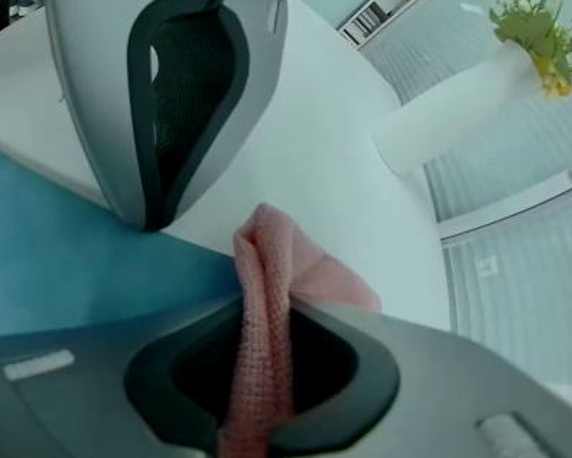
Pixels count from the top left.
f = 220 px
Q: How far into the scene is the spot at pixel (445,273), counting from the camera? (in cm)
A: 35
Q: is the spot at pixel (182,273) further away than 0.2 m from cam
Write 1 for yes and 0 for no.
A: 0
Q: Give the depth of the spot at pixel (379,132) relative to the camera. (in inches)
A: 11
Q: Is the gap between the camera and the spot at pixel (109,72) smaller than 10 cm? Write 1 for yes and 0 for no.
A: 1
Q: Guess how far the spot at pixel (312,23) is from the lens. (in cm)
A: 32
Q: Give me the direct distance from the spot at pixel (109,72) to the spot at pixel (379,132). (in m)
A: 0.32
